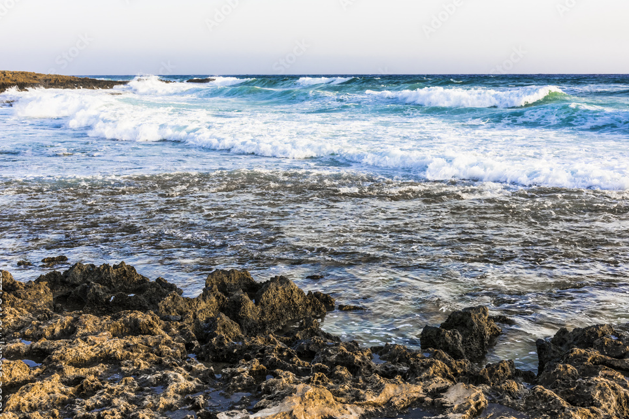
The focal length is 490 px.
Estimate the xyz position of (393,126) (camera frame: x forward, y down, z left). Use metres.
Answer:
(17.04, -2.87, -2.72)

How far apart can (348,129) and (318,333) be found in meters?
13.1

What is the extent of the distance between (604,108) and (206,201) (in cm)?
1828

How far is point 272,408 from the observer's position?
2.64m

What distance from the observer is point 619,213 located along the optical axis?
6.99 meters

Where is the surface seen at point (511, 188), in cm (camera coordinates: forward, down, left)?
(867, -37, -344)

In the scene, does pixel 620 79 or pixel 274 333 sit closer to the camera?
pixel 274 333

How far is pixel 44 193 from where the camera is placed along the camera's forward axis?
8.28 m

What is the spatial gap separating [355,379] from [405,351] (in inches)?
21.2

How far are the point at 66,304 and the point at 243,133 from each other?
11.4 metres

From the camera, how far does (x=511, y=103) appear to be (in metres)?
24.5

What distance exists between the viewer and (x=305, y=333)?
3759 mm

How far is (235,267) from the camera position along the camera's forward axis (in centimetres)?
520

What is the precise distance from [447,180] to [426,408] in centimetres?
708

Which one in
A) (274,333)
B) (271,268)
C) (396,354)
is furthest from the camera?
(271,268)

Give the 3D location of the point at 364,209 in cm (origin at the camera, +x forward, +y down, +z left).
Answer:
(732, 0, -74)

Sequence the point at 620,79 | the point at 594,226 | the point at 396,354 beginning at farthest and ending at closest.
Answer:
the point at 620,79 → the point at 594,226 → the point at 396,354

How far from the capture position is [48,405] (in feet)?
8.94

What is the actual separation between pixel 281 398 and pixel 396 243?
3.39m

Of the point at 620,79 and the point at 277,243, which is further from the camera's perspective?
the point at 620,79

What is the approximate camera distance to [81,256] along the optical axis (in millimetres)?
5444

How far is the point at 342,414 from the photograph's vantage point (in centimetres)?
258

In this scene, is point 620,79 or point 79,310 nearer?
point 79,310
